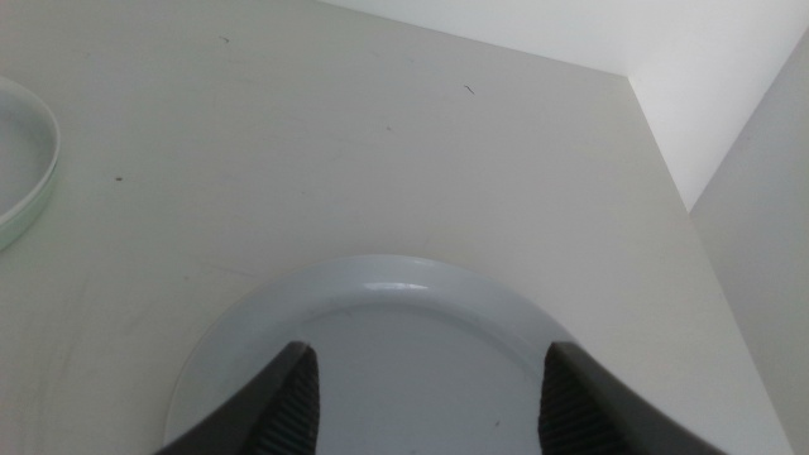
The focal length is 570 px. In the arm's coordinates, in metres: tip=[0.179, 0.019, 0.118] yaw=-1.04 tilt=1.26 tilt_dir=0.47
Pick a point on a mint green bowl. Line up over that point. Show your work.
Mint green bowl: pixel (25, 171)
Spot straight below the gripper: below the image
Gap right in the image ≈ -0.201 m
Gap up in the image ≈ 0.195 m
Image right, in the arm's axes = (cos(yaw), sin(yaw)) = (cos(-1.04), sin(-1.04)) = (0.506, -0.862)
Image up, in the arm's axes = (-sin(yaw), cos(yaw)) = (0.862, 0.506)
Move = gap right × image right + gap up × image up = -0.201 × (0.506, -0.862) + 0.195 × (0.862, 0.506) = (0.066, 0.272) m
New position = tip + move = (0.179, 0.019) + (0.066, 0.272) = (0.245, 0.291) m
Distance to move = √(0.066² + 0.272²) = 0.280 m
Lined up already (within 0.02 m)? 0.280 ≥ 0.02, so no
